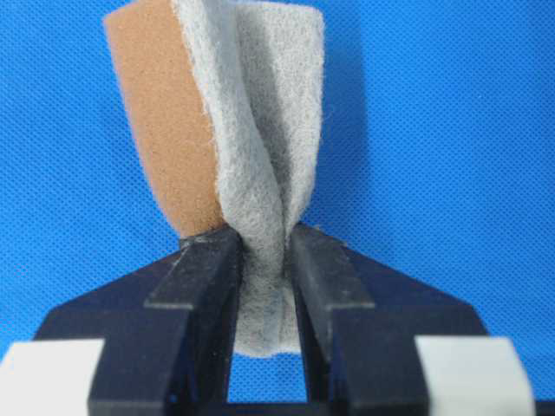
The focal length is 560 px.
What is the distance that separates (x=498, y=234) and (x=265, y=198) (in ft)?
0.29

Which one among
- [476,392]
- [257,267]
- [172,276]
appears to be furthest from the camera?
[257,267]

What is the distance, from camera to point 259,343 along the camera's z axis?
16.5 centimetres

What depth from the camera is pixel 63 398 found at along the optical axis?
0.07 m

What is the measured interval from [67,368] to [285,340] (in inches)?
4.08

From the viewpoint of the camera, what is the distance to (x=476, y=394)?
6.7 centimetres

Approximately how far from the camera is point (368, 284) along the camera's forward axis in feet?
0.32

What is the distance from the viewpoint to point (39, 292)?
17.2 cm

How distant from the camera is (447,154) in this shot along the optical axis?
0.19 m

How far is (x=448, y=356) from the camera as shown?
2.88 inches

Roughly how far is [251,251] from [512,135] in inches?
4.01

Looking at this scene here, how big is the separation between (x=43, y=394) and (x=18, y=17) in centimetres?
14.3

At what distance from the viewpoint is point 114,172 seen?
17.5 cm

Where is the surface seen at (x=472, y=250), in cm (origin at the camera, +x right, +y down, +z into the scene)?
(6.7, 1.2, 19.0)

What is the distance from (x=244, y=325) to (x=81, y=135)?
0.08 meters

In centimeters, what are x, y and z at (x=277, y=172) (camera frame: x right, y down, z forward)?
(0.1, -1.2, 15.8)

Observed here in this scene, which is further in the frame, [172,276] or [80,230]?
[80,230]

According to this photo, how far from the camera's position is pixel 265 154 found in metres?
0.15

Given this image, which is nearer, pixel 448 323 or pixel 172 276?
pixel 448 323

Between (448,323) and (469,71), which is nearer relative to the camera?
(448,323)

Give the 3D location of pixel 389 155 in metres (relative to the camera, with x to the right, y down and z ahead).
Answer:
(0.038, -0.020, 0.186)

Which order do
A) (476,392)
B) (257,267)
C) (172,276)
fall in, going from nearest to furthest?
(476,392), (172,276), (257,267)

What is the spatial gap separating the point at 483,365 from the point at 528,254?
13.5 cm
